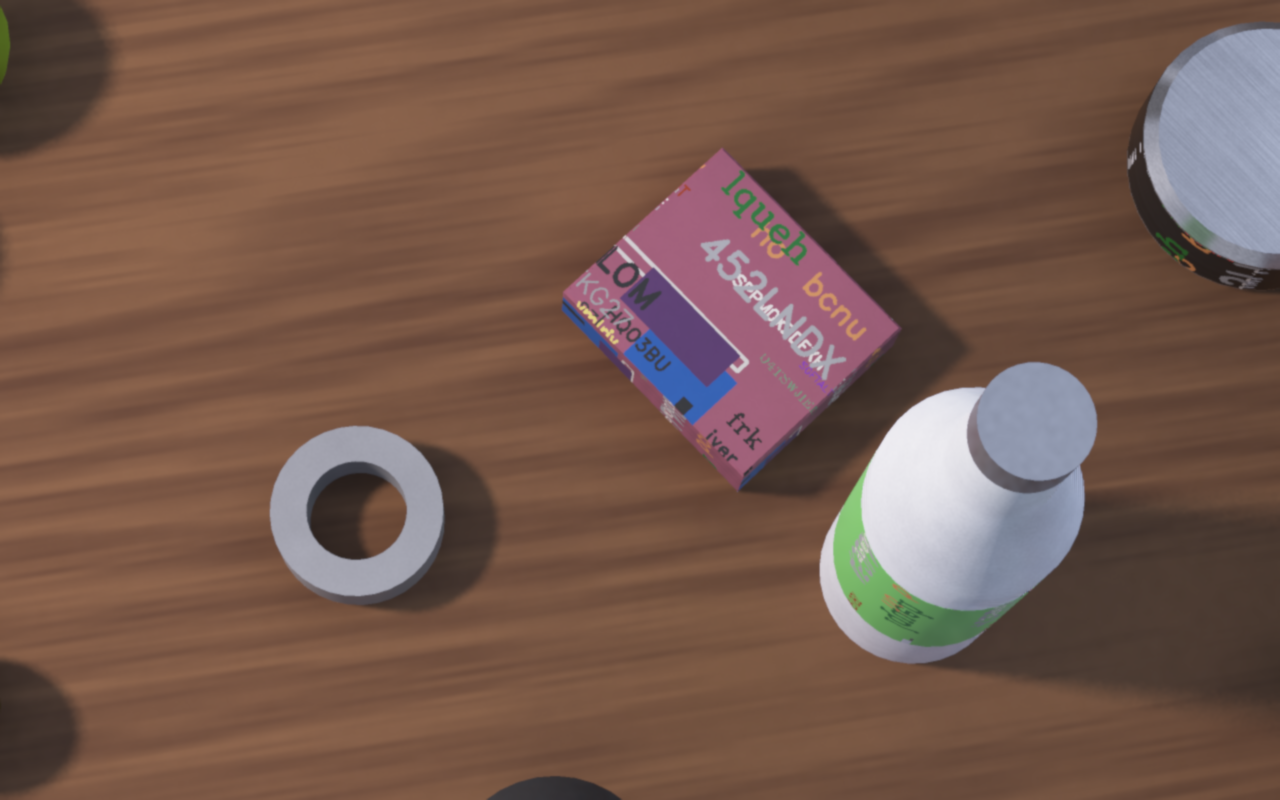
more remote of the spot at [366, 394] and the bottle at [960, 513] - The spot at [366, 394].
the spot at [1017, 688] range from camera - 93.1 centimetres.
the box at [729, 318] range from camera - 92.8 centimetres.
